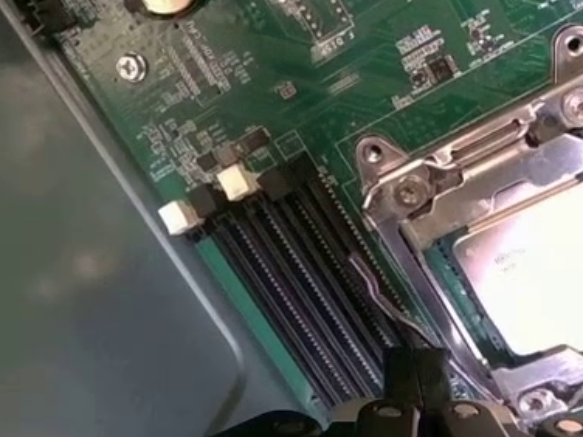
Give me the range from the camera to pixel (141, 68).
Pixel (141, 68) has a depth from the camera of 170mm.
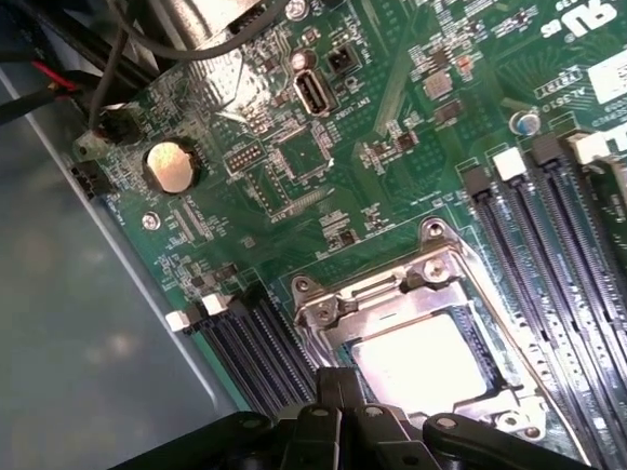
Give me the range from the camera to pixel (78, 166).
Pixel (78, 166) has a depth from the camera of 168mm.
